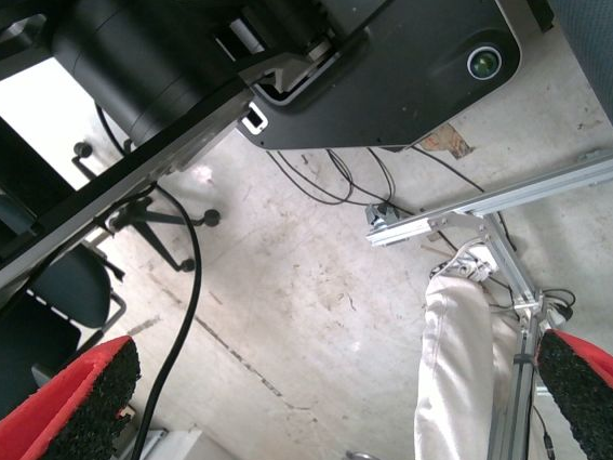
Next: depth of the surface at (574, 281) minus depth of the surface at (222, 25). Roughly 555 millimeters.
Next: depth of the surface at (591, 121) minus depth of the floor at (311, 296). Roughly -911 millimeters.
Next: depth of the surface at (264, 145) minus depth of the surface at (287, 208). Roughly -642 millimeters.
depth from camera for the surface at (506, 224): It's about 1205 millimeters away.
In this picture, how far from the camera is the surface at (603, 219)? The camera is 1073 millimeters from the surface at (603, 219).
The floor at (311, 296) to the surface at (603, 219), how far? About 1138 millimeters apart.
